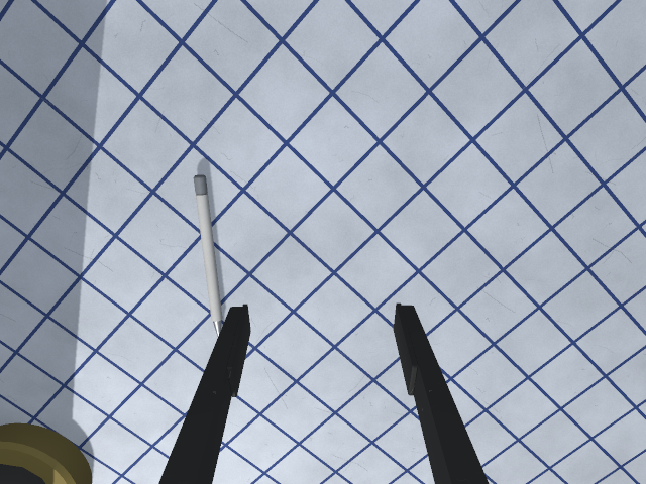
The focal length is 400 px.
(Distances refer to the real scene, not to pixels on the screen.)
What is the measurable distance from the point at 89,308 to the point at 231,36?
19.0 centimetres

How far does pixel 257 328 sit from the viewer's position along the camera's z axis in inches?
10.56

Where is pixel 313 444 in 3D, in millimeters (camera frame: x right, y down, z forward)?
(-7, 148, 297)

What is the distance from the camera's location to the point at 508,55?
22.0cm

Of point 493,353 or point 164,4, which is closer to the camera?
point 164,4

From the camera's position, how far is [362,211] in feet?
0.80

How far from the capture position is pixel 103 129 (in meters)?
0.23

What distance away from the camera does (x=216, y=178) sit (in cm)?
23.9

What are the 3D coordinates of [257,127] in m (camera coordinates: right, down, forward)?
(-0.037, -0.065, 0.230)

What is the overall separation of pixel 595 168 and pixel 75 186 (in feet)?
1.01

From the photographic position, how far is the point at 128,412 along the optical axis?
0.943 feet

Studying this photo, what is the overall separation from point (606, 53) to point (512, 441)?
26.1 centimetres

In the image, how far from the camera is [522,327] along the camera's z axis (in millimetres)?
269

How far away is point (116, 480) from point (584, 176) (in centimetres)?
38.6

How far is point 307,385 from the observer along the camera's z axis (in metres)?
0.28

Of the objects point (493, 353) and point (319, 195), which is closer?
point (319, 195)

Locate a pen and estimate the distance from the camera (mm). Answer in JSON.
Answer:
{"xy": [208, 250], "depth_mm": 244}

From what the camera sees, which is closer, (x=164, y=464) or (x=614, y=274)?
(x=614, y=274)
